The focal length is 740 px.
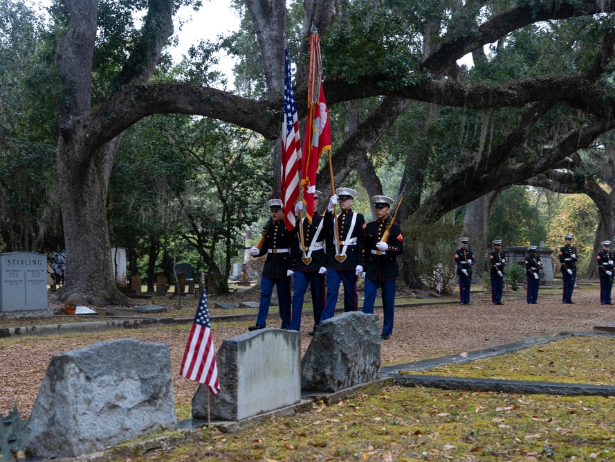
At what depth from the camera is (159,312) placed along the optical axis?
15526 millimetres

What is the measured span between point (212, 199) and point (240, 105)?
8.94 m

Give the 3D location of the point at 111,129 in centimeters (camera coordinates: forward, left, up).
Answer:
(1486, 395, 205)

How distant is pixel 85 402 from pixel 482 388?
11.8ft

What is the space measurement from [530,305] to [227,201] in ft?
30.6

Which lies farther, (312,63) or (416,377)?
(312,63)

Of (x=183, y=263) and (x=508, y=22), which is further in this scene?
(x=183, y=263)

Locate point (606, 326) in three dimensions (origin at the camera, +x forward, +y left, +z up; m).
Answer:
(12.01, -4.81, -1.54)

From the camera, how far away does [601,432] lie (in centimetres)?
481

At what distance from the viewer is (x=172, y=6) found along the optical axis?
17.6 metres

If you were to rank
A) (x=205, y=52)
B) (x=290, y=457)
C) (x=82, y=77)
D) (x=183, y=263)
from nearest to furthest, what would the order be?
(x=290, y=457) < (x=82, y=77) < (x=205, y=52) < (x=183, y=263)

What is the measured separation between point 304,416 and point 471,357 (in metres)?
3.65

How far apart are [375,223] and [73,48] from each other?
8962mm

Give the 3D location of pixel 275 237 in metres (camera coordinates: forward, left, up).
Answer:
(10.54, 0.45, -0.10)

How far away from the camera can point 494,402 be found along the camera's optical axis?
19.1ft

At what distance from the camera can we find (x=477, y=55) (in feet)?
85.2

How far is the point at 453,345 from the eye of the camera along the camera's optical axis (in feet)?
33.4

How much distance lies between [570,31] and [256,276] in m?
20.3

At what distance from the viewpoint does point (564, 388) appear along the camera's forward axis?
6130 mm

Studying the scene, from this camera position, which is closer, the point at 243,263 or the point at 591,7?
the point at 591,7

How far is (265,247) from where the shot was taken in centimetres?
1068

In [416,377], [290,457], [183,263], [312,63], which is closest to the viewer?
[290,457]

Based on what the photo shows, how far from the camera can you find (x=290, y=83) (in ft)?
31.7
